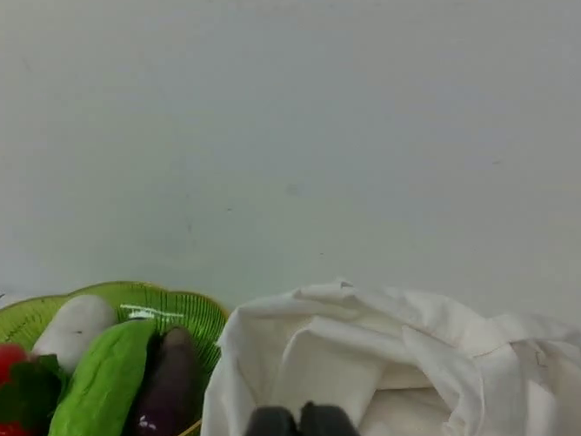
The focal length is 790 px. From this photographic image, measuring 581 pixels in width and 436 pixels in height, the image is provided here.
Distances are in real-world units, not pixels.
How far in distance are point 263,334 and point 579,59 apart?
10.56 inches

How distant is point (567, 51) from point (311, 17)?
16.5 cm

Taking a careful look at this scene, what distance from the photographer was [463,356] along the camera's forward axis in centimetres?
48.8

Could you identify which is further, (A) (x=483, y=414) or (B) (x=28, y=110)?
(B) (x=28, y=110)

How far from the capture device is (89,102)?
2.025 feet

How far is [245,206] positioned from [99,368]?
19.4 cm

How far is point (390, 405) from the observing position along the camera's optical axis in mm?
525

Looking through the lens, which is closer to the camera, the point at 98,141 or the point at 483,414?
the point at 483,414

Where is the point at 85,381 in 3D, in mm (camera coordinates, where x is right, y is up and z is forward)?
(-129, -103, 488)

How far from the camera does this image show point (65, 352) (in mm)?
535

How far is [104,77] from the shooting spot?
23.70 inches

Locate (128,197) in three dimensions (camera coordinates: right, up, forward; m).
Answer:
(-0.136, 0.018, 0.658)

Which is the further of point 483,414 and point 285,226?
point 285,226

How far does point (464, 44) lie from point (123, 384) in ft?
1.015

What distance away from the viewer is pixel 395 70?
0.542 m

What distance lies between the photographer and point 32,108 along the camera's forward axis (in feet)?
2.073

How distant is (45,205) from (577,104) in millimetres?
434

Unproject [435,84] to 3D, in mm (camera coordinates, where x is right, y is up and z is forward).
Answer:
(97, 89, 539)

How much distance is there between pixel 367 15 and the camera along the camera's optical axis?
0.528 metres

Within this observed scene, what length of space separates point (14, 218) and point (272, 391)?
0.303m

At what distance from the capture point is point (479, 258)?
23.65 inches
